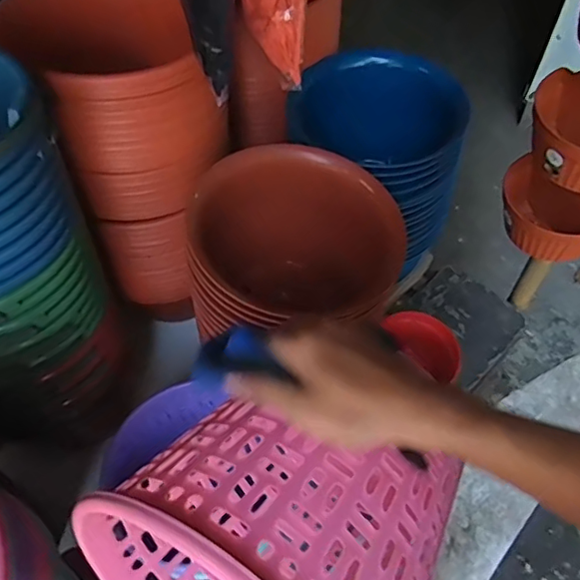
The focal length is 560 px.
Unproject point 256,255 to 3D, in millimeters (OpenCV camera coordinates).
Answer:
(-54, -59, 935)

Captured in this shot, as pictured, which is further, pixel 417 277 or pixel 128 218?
pixel 417 277

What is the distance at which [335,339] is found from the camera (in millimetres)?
384

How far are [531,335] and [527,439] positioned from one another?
1437mm

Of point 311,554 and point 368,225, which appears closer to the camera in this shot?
point 311,554

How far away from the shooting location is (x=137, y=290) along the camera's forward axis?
3.228 feet

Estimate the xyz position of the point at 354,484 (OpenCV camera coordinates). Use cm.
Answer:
(4.3, 12.6, 35.9)

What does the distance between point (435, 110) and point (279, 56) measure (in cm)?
41.2

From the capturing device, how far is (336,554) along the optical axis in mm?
325

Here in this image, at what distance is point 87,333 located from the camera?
2.607ft

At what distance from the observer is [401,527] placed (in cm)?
36.6

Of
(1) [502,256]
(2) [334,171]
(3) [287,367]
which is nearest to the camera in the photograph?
(3) [287,367]

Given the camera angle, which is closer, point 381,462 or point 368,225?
point 381,462

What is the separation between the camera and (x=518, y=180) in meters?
1.038

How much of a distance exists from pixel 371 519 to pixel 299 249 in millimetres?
592

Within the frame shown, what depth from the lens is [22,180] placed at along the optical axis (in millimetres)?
595

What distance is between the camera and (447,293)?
124.9 centimetres

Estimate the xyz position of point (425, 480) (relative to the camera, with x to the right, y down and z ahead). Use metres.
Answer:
(0.099, 0.137, 0.398)

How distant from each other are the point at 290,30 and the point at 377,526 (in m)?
0.480

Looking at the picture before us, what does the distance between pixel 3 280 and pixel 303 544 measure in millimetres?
485

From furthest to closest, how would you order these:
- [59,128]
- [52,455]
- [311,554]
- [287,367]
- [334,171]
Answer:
[52,455] > [334,171] > [59,128] > [287,367] > [311,554]

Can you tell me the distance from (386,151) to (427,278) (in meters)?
0.409

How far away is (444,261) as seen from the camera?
1914 mm
